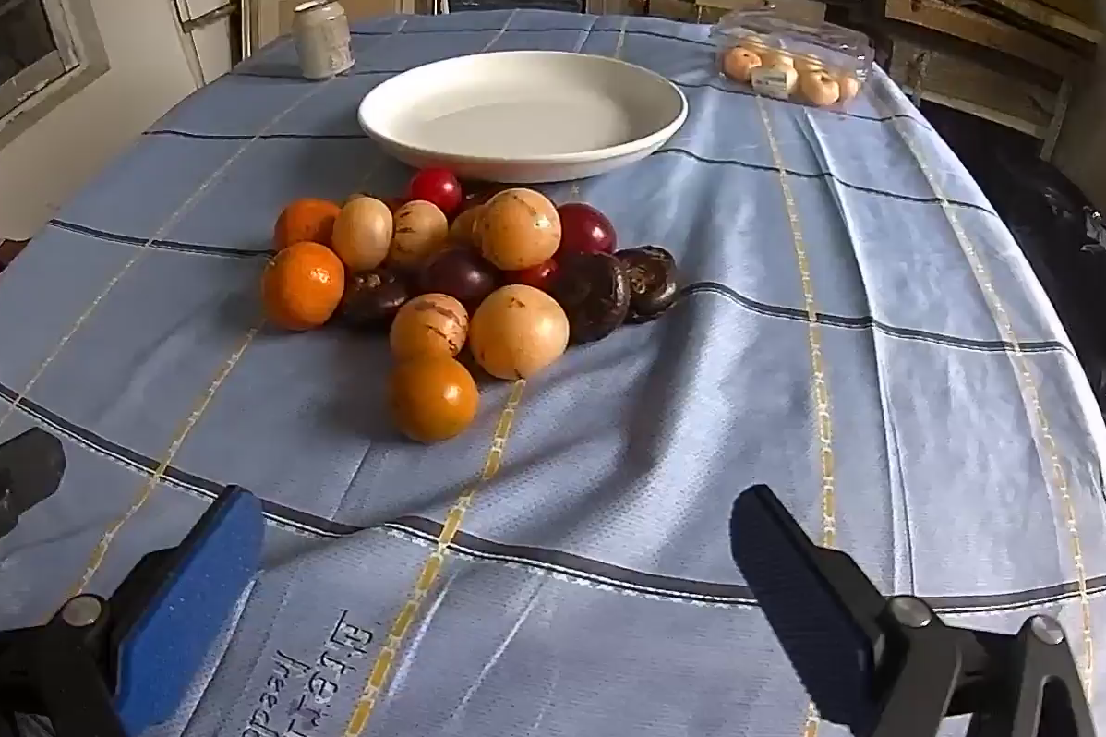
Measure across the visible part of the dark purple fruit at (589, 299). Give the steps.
True span: about 4.3 cm
Edge pixels: (589, 253), (589, 341)
Span in the image = 341 - 253 = 88 px
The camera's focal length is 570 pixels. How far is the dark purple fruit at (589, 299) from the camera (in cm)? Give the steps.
Depth = focal length * true span / span in the image = 570 * 4.3 / 88 = 27.9 cm
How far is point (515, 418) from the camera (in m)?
0.255
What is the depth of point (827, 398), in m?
0.247
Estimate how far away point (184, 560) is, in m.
0.076
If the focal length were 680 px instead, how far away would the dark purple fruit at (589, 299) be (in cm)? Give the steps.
Depth = focal length * true span / span in the image = 680 * 4.3 / 88 = 33.2 cm
